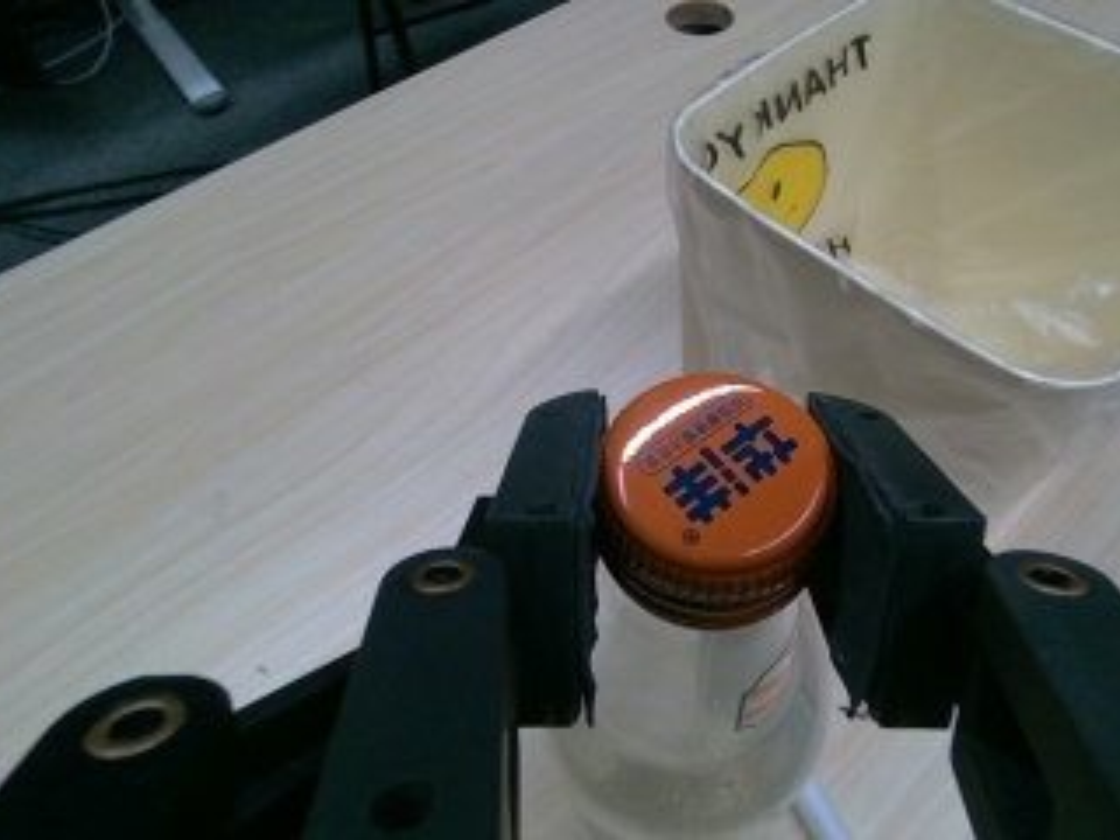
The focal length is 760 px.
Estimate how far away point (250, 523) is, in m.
0.329
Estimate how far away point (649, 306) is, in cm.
39.4
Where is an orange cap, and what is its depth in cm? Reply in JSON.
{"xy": [719, 481], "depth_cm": 8.9}
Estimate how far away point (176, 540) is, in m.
0.325
